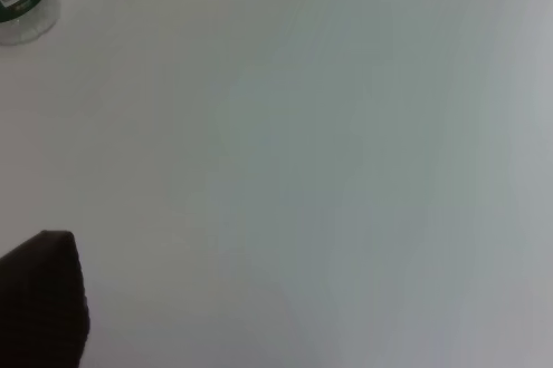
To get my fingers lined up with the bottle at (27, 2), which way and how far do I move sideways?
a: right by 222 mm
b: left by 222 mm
b

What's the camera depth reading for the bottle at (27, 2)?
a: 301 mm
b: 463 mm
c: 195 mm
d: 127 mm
b

